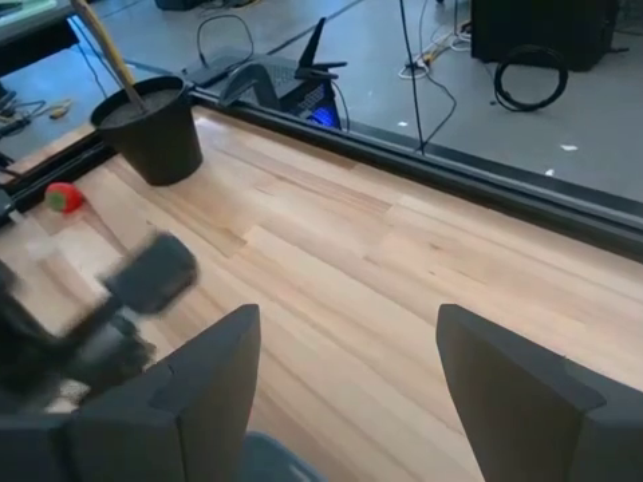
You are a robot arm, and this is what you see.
[request] Tell me how far into the scene the dark plant pot located at [152, 130] sits, measured from the camera. Give it in m. Number only.
[reply] 0.48
[request] how far is it the point at [464, 66] to the dark plant pot located at [152, 130]
Give it in m. Number only.
[reply] 2.27
[request] From this vantage point, how far off is the point at [381, 67]? Give it in m. Number only.
[reply] 2.59
[request] which one is more distant the point at [619, 164] or the point at [464, 66]
[reply] point at [464, 66]
[request] distance camera the point at [608, 158]
Give it in m. Number only.
[reply] 1.61
[request] Report the point-to-point distance between the point at [586, 68] and the point at [277, 429]. Give it in m. Number only.
[reply] 2.35
[request] What's the distance from my viewpoint to the point at [361, 315]? Give it in m. Number only.
[reply] 0.34
